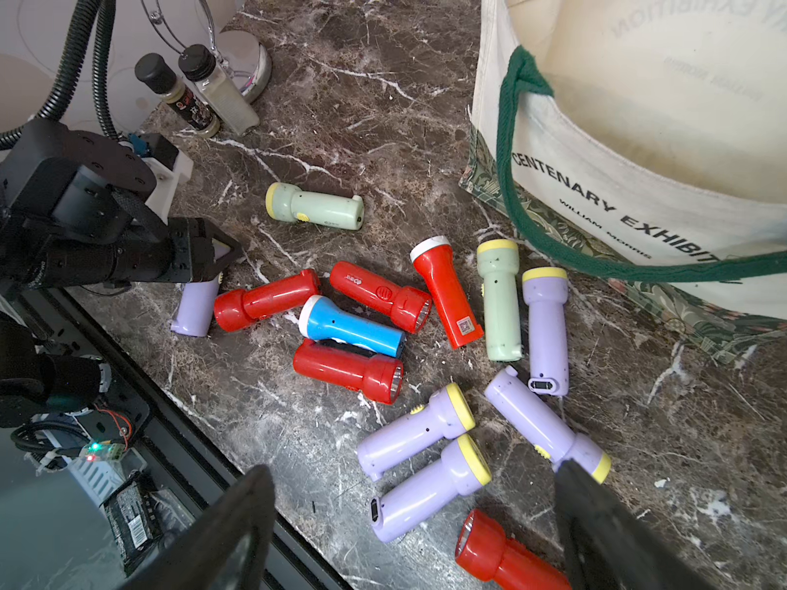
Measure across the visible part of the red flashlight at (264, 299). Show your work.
True span: about 12.6 cm
Opposite edges: (215, 316), (319, 282)
Span in the image = sqrt((319 - 215)^2 + (316 - 282)^2) = 109 px
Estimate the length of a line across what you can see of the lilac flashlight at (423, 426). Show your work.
True span: about 12.1 cm
Opposite edges: (359, 461), (466, 403)
Span in the image = sqrt((466 - 359)^2 + (461 - 403)^2) = 122 px
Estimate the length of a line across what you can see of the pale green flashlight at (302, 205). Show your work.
True span: about 12.5 cm
Opposite edges: (265, 199), (363, 215)
Span in the image = sqrt((363 - 265)^2 + (215 - 199)^2) = 99 px
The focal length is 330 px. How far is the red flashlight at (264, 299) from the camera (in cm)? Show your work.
Depth = focal length * true span / span in the image = 330 * 12.6 / 109 = 38.1 cm
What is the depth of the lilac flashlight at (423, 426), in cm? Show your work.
Depth = focal length * true span / span in the image = 330 * 12.1 / 122 = 32.7 cm
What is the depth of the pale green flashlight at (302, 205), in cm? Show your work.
Depth = focal length * true span / span in the image = 330 * 12.5 / 99 = 41.7 cm
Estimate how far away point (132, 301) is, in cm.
46.0
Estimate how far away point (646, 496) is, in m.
0.32
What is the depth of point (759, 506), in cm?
30.0
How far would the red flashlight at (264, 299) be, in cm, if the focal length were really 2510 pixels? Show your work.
Depth = focal length * true span / span in the image = 2510 * 12.6 / 109 = 290.1 cm
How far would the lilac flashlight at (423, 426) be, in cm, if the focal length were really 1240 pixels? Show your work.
Depth = focal length * true span / span in the image = 1240 * 12.1 / 122 = 123.0 cm
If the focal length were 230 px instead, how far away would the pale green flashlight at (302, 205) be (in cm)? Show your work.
Depth = focal length * true span / span in the image = 230 * 12.5 / 99 = 29.0 cm
